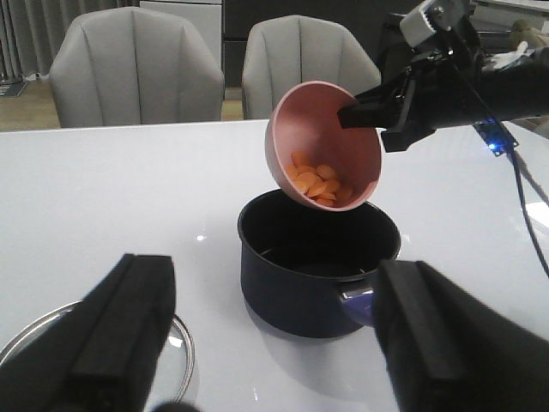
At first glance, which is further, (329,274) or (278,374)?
(329,274)

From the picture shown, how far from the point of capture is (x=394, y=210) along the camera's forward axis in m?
0.646

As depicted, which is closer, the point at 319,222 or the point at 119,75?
the point at 319,222

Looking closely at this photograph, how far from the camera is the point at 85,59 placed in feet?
3.802

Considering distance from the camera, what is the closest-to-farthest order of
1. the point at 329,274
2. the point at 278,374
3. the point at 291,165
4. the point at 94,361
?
the point at 94,361
the point at 278,374
the point at 291,165
the point at 329,274

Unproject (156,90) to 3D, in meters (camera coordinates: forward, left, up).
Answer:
(1.279, 0.360, 0.292)

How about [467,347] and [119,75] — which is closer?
[467,347]

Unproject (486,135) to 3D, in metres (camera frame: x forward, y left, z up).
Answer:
(0.375, -0.187, 0.046)

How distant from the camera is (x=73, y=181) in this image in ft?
2.163

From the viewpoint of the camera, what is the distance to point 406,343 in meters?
0.086

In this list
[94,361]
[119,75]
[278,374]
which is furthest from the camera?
[119,75]

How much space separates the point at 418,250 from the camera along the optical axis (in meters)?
0.558

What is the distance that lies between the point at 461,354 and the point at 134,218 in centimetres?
55.3

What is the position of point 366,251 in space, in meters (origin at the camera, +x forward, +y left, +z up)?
(0.484, -0.105, -0.075)

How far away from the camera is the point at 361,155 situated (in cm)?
44.2

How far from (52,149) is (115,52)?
1.858 feet

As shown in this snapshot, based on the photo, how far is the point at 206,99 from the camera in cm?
125.6

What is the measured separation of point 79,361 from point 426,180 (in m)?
0.742

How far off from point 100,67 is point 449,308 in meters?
1.283

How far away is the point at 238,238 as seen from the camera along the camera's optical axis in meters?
0.555

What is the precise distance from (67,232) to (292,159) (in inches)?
12.47

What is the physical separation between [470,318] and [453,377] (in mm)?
11

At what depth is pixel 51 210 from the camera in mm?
585
